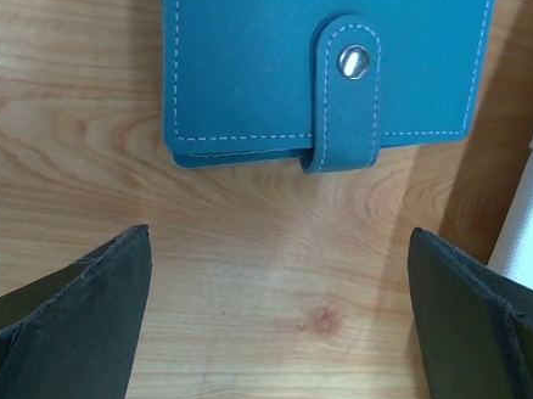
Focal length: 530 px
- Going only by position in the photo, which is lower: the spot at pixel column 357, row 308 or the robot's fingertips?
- In the photo, the spot at pixel column 357, row 308 appears lower than the robot's fingertips.
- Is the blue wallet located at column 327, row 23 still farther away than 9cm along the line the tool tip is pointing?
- No
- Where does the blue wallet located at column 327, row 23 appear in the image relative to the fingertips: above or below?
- In the image, the blue wallet located at column 327, row 23 is above the fingertips.
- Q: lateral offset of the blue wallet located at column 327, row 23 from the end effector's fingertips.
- That's 1.4cm to the right.
